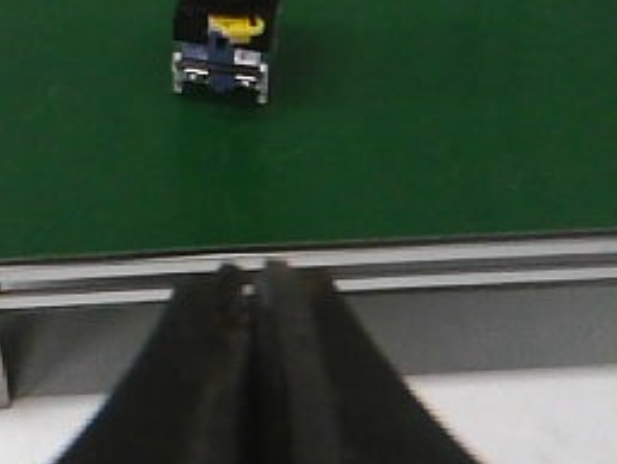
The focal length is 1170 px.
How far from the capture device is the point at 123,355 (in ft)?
1.251

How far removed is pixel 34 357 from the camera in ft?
1.235

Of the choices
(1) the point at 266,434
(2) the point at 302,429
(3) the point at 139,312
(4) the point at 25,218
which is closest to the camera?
(2) the point at 302,429

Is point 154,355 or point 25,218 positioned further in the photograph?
point 25,218

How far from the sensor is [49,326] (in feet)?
1.259

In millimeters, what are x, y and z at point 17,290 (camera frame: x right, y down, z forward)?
(-80, 16, 323)

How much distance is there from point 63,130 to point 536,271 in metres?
0.143

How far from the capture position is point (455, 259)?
333 millimetres

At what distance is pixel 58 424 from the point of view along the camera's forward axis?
0.364 meters

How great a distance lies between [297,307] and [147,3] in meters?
0.285

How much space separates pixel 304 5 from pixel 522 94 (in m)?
0.076

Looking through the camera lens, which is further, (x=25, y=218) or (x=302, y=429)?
(x=25, y=218)

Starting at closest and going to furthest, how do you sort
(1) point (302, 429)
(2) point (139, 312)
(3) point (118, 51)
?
1. (1) point (302, 429)
2. (3) point (118, 51)
3. (2) point (139, 312)

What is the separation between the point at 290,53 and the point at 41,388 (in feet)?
0.426

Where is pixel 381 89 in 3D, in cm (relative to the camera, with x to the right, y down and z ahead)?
(2.3, -4.4, 36.2)

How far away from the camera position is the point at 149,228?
32.3cm

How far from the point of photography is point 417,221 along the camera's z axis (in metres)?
0.331

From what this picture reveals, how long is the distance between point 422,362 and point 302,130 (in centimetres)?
8.9

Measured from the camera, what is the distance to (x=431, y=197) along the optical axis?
1.107 feet

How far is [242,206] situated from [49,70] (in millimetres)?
80

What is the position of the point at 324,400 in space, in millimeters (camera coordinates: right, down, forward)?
(1, 13, 93)

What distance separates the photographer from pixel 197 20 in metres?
0.330
